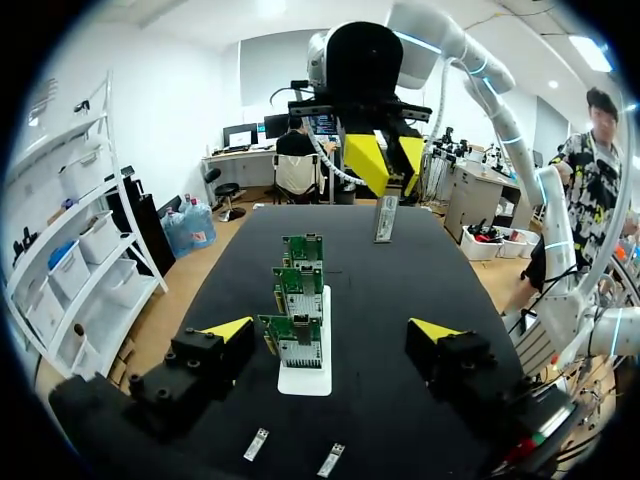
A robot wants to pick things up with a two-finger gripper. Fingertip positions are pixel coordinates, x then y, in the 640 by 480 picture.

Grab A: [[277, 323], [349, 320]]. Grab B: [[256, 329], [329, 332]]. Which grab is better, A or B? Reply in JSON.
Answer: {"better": "B", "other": "finger_hits_object"}

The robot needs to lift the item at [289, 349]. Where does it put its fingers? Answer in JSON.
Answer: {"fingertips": [[254, 330], [330, 336]]}

